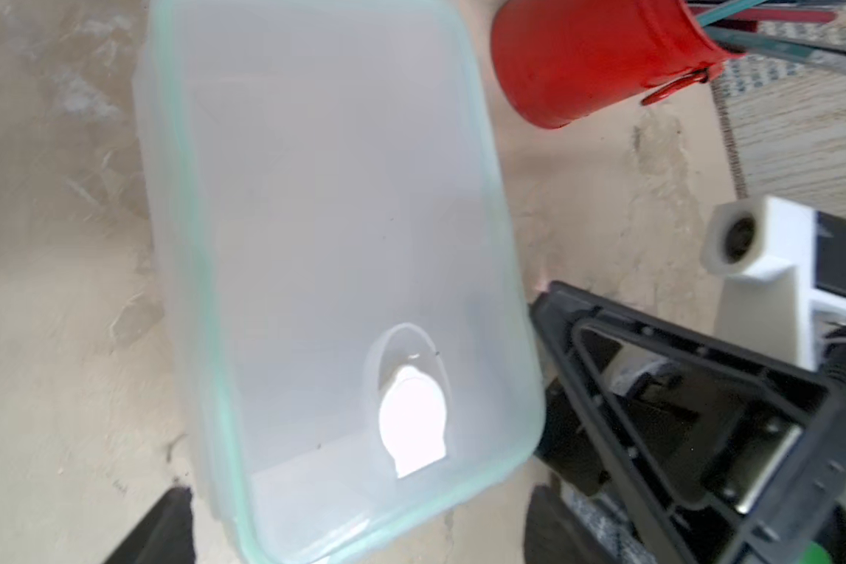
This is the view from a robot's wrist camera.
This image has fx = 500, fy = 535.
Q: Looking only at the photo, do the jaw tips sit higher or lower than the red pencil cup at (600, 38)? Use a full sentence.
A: In the photo, the jaw tips appear lower than the red pencil cup at (600, 38).
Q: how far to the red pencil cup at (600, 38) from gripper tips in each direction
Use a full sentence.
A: The end effector reaches the red pencil cup at (600, 38) with its fingertips after moving 5 in right, 2 in up and 9 in forward.
